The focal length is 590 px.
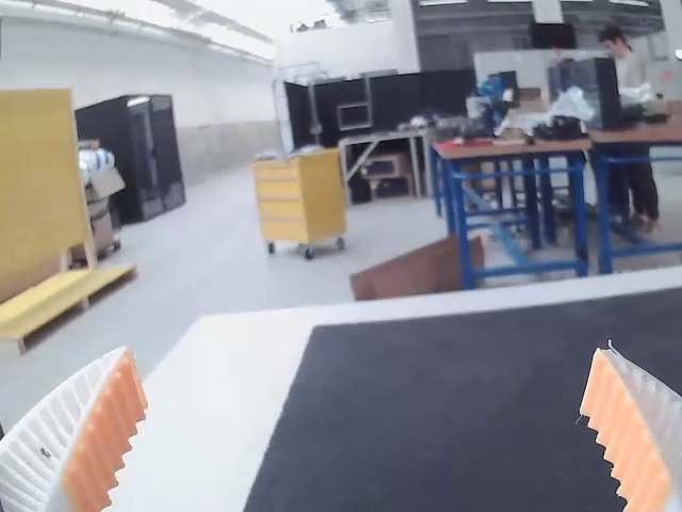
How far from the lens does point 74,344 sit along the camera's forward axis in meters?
3.40

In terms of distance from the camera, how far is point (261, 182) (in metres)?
5.16

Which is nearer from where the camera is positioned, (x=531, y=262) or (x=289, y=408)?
(x=289, y=408)

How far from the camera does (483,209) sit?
500.1cm

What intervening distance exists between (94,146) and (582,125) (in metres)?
5.73

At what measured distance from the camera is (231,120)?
29.764 feet

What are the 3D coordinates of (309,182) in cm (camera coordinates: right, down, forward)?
(-49.0, -70.5, 492.4)

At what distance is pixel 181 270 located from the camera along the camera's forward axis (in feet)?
16.61

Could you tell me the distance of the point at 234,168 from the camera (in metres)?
9.10

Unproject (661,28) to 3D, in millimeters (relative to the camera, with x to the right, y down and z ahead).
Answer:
(4289, -3479, 6865)

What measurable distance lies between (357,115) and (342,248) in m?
3.35

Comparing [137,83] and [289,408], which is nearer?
[289,408]

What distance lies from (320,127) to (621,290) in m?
7.52

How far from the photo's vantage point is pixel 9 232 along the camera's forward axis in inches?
154.61

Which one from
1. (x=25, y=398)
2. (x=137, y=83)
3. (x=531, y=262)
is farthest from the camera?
(x=137, y=83)

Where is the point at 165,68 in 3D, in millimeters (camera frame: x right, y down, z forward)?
(-3083, -3016, 8042)

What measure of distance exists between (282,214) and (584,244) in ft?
9.07

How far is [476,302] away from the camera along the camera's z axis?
1.06 meters

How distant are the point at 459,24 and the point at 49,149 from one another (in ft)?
18.94

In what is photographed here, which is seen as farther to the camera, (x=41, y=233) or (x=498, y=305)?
(x=41, y=233)

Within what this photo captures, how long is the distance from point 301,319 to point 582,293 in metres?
0.53

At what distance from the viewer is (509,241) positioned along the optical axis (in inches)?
155.27

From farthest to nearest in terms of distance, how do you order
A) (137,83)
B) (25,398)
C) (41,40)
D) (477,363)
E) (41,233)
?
(137,83)
(41,40)
(41,233)
(25,398)
(477,363)
